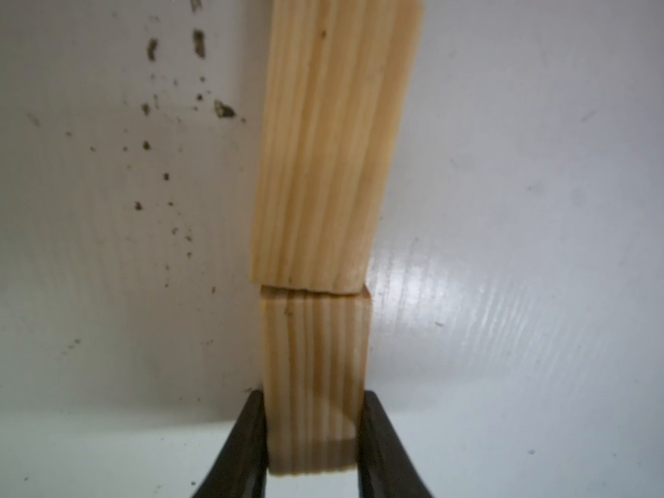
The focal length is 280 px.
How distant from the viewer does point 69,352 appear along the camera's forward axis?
78 mm

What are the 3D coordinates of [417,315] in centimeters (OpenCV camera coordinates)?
(2.7, 2.0, 9.2)

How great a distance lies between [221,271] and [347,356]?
0.138ft

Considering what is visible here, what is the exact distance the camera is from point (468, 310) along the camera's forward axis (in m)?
0.094

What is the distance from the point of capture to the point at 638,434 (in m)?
0.129

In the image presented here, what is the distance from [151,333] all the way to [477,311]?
10.3 cm

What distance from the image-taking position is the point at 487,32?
6.8 centimetres

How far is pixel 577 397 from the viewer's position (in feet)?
0.376

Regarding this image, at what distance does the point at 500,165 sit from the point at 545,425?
103mm

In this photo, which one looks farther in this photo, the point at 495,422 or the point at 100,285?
the point at 495,422

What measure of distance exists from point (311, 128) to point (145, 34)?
4.2 centimetres

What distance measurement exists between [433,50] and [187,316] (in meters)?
0.093

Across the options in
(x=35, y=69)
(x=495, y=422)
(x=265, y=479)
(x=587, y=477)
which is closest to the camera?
(x=35, y=69)

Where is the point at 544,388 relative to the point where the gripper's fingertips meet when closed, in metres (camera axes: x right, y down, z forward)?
(0.086, -0.001, 0.015)

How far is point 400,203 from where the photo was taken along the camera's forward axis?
79 mm

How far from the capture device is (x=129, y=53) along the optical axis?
0.192 feet

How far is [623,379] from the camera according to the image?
0.378ft

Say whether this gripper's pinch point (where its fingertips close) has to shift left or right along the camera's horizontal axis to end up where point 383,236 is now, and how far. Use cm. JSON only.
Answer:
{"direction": "right", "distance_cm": 2.1}

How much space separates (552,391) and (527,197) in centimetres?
7.5

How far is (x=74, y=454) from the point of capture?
0.089 metres

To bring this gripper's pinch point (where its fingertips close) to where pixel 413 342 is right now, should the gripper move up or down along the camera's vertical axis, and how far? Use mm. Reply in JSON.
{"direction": "up", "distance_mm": 21}

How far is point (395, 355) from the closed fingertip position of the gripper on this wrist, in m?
0.032

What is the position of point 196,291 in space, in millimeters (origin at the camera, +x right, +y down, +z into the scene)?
(-39, 12, 78)

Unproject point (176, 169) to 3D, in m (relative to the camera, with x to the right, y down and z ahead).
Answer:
(-0.039, -0.019, 0.067)

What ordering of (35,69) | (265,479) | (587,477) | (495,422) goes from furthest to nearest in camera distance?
(587,477) > (495,422) > (265,479) > (35,69)

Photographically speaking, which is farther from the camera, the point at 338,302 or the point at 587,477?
the point at 587,477
